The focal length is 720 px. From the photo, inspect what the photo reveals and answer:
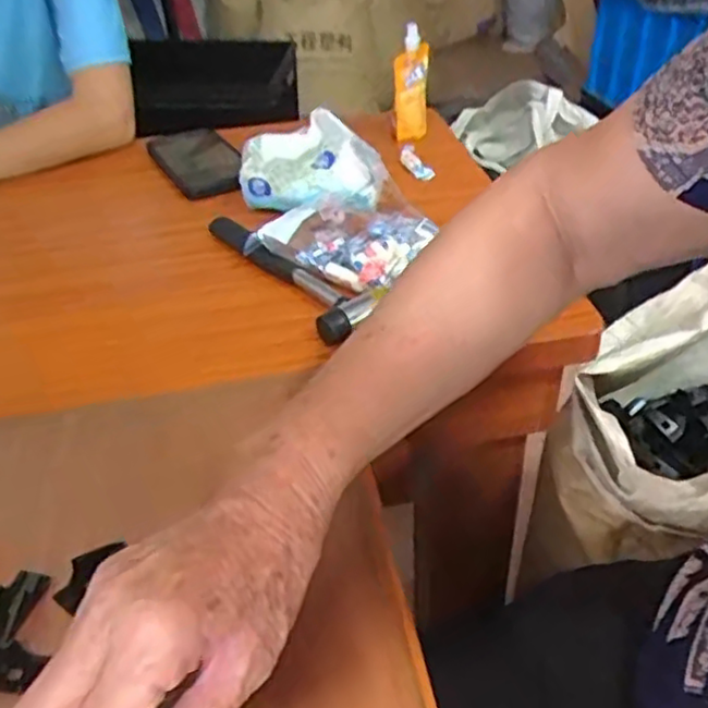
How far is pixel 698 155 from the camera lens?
0.931 ft

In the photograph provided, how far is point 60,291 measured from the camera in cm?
59.2

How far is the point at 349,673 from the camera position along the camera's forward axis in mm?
324

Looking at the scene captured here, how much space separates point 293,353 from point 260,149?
232 millimetres

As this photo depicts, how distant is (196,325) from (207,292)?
0.128ft

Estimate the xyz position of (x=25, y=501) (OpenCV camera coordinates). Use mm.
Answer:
(-193, 87, 426)

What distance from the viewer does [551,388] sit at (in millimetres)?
582

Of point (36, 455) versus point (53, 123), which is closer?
point (36, 455)

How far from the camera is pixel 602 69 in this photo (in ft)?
6.115

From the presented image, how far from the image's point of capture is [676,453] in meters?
0.772

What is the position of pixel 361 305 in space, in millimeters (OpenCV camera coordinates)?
(5, -35, 530)

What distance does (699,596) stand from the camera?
38.7 centimetres

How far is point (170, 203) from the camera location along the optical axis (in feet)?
2.303

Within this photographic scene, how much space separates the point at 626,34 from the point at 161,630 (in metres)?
1.911

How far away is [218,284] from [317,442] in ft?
1.064

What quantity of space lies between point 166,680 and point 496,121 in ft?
5.188

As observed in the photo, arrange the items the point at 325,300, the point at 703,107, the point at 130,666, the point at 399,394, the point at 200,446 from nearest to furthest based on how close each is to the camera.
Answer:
the point at 130,666 → the point at 703,107 → the point at 399,394 → the point at 200,446 → the point at 325,300

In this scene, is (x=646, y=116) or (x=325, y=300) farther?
(x=325, y=300)

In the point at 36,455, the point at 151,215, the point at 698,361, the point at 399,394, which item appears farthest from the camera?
the point at 698,361

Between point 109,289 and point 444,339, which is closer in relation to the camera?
point 444,339

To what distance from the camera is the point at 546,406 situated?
590mm

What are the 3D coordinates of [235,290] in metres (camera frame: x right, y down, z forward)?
(-0.096, -0.052, 0.591)

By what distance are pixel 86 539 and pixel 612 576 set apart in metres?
0.337
